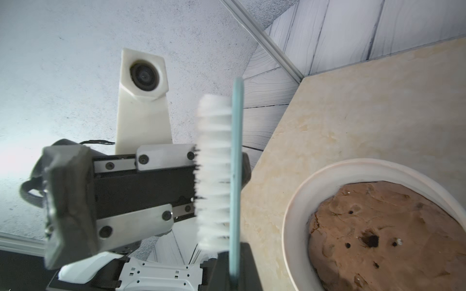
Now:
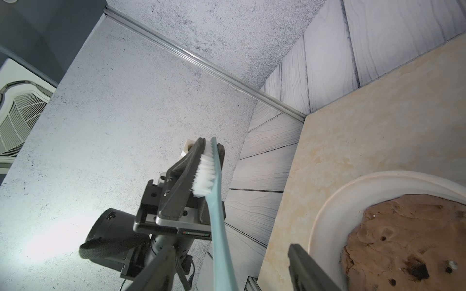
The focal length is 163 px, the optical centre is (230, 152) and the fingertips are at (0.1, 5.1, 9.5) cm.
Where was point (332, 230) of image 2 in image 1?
[309, 198]
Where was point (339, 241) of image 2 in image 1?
[311, 208]
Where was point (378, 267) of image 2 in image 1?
[339, 233]
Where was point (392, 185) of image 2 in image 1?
[375, 171]
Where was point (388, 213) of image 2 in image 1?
[362, 193]
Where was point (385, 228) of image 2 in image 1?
[355, 205]
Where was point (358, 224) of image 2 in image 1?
[331, 196]
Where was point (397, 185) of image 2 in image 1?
[380, 173]
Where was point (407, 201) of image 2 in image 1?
[382, 187]
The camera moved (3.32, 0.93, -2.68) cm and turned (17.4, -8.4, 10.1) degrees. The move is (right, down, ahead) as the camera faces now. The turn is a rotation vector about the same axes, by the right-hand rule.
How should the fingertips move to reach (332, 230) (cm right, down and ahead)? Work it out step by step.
Same point in image 1: (309, 198)
Lens distortion: small
Corrected for the turn = (309, 198) rotated by (-17.4, 8.4, -10.1) degrees = (369, 245)
Disparity in x = 369 − 332 = 37 px
Pixels from centre = 369 − 230 = 139 px
Depth = (focal length × move right − pixels from centre × move ahead) ÷ disparity = (163 × 3.32 − 139 × (-2.68)) ÷ 37 = (541.16 − (-372.52)) ÷ 37 = 913.68 ÷ 37 = 24.7 cm
Right of the camera ≈ 15.4 cm
Down from the camera ≈ 11.0 cm
From the fingertips = (right, down, depth) − fingertips = (15.4, 11.0, 24.7) − (0.1, 5.1, 9.5) = (15.3, 5.9, 15.2) cm
Between the fingers? no
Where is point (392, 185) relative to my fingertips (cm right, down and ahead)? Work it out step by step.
Same point in image 1: (375, 171)
Lens distortion: small
Corrected for the turn = (375, 171) rotated by (-17.4, 8.4, -10.1) degrees = (444, 197)
Disparity in x = 444 − 392 = 52 px
Pixels from centre = 444 − 230 = 214 px
Depth = (focal length × move right − pixels from centre × move ahead) ÷ disparity = (163 × 3.32 − 214 × (-2.68)) ÷ 52 = (541.16 − (-573.52)) ÷ 52 = 1114.68 ÷ 52 = 21.4 cm
Right of the camera ≈ 21.3 cm
Down from the camera ≈ 4.0 cm
From the fingertips = (right, down, depth) − fingertips = (21.3, 4.0, 21.4) − (0.1, 5.1, 9.5) = (21.2, -1.1, 11.9) cm
Between the fingers? no
